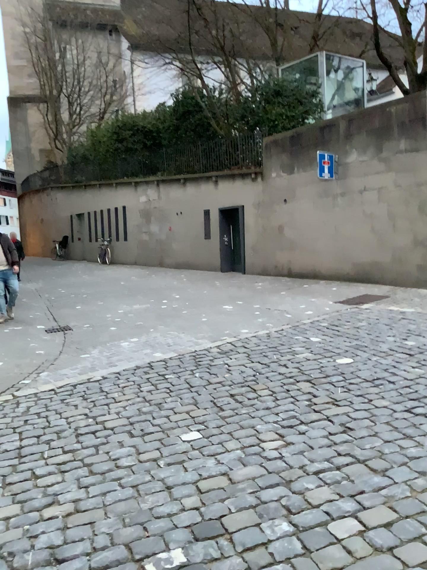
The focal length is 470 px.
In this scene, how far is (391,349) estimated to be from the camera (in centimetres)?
465

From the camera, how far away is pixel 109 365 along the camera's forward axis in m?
4.85

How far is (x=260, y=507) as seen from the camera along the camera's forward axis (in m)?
2.17

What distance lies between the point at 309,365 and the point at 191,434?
1.67m

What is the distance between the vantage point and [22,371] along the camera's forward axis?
488 cm

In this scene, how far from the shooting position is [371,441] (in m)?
2.76

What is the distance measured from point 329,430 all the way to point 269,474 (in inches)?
26.2

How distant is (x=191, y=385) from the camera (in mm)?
4137

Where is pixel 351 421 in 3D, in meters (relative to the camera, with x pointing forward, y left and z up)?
(3.08, -0.91, -0.93)

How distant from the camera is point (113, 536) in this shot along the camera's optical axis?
2062mm

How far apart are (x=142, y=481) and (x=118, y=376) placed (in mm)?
2067

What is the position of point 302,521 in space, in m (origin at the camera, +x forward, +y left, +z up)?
(2.05, -0.39, -1.05)

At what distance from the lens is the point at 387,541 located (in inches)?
74.0

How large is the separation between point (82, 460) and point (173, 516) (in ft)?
3.00

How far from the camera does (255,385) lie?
3996 millimetres

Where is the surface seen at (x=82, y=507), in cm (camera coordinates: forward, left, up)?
(233, 64, -113)
